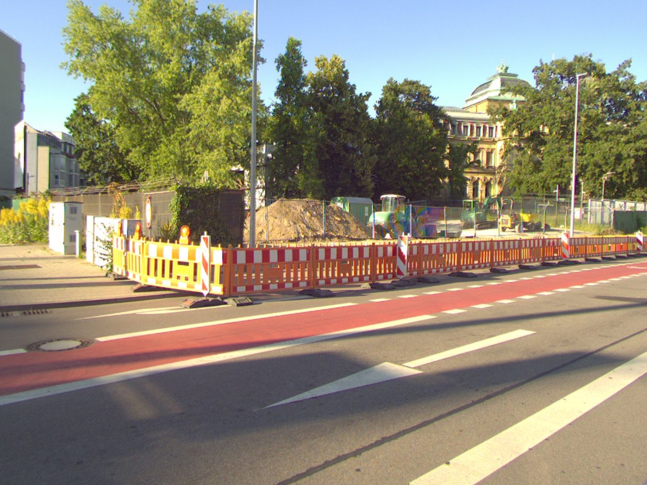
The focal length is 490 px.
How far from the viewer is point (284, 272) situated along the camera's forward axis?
13937 mm

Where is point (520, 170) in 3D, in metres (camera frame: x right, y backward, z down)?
(30.69, -80.13, -10.95)

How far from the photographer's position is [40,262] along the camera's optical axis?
14119 millimetres

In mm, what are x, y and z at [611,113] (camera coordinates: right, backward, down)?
(35372, -64067, -15486)

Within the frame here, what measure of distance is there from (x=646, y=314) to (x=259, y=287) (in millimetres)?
6825

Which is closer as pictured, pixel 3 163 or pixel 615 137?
pixel 615 137

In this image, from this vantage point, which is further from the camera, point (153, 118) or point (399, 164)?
point (399, 164)

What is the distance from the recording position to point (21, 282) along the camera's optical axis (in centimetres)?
1043

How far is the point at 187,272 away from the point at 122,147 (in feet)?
124

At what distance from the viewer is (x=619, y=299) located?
34.8 feet

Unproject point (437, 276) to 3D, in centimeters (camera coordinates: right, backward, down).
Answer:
(315, -1412, 89)

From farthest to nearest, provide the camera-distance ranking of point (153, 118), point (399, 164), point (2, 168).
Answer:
1. point (2, 168)
2. point (399, 164)
3. point (153, 118)

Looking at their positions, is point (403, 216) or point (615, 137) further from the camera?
point (615, 137)

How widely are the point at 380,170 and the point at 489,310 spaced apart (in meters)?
43.6

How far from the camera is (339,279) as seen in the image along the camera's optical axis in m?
11.8

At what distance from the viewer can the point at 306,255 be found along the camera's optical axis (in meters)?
11.0

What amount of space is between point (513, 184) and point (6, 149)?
79079 mm

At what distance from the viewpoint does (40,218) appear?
21.9 metres

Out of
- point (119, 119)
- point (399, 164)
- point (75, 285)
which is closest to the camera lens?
point (75, 285)

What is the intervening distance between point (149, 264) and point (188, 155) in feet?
97.1

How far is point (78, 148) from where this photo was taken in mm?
47026

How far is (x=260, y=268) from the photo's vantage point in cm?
1446

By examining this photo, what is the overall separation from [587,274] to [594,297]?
5.57m
